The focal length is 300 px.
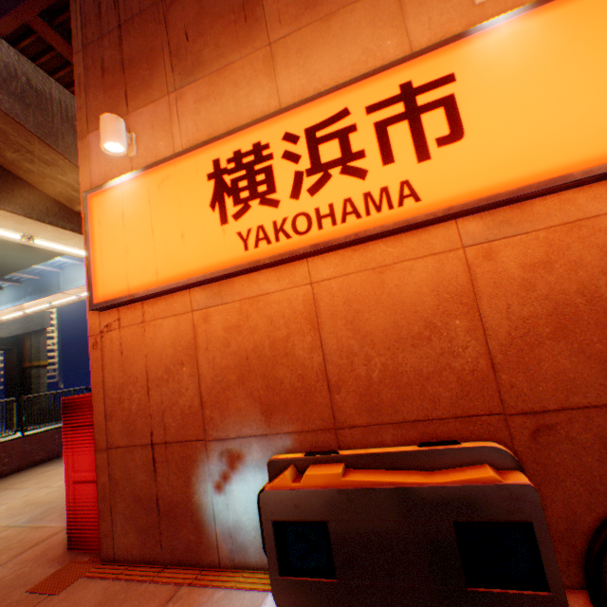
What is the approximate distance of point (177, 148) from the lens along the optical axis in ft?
13.1

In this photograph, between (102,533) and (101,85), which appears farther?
(101,85)

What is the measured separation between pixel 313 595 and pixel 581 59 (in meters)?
4.74

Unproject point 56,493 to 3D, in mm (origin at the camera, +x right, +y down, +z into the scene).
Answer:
(-5307, 4085, 6520)

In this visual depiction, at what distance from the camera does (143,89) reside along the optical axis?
14.1 feet

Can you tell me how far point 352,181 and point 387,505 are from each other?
278 centimetres

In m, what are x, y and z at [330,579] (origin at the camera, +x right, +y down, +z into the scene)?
(0.20, 2.05, 2.25)

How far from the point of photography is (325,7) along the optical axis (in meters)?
3.50

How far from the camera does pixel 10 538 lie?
188 inches

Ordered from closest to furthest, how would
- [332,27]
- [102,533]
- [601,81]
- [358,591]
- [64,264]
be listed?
[358,591]
[601,81]
[332,27]
[102,533]
[64,264]

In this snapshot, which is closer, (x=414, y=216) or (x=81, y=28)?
(x=414, y=216)

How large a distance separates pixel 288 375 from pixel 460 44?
3559 millimetres

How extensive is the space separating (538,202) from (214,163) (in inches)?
130

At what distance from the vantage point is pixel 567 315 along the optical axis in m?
2.51

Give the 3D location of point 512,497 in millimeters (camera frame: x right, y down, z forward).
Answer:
(1346, 1248, 1953)

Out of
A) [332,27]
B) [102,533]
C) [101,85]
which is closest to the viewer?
[332,27]

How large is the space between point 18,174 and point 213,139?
6594mm

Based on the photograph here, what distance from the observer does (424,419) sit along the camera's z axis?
277 centimetres

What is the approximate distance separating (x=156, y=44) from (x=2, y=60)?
13.8 feet

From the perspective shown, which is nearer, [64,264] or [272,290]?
[272,290]

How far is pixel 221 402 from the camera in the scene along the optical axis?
11.3 feet

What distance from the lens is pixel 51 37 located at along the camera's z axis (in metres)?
6.14

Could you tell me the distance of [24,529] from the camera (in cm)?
500
